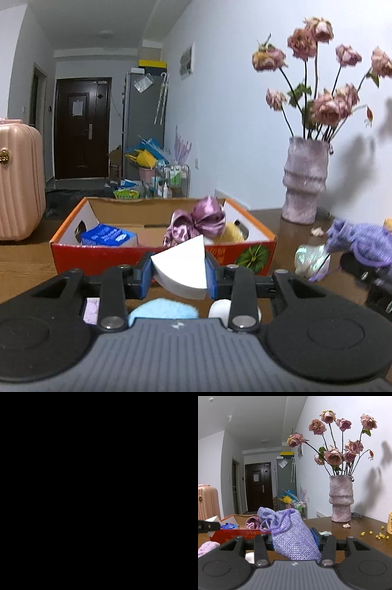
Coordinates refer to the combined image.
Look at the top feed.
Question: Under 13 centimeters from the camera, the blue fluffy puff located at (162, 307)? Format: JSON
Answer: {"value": false}

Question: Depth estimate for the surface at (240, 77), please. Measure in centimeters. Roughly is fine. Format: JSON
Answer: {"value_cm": 123}

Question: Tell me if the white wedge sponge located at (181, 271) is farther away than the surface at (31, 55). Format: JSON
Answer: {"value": false}

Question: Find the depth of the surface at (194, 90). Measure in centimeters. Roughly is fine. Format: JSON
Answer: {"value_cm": 192}

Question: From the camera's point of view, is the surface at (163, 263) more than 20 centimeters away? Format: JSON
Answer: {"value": false}

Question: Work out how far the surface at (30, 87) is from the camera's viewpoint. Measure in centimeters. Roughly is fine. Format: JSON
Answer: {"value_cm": 230}

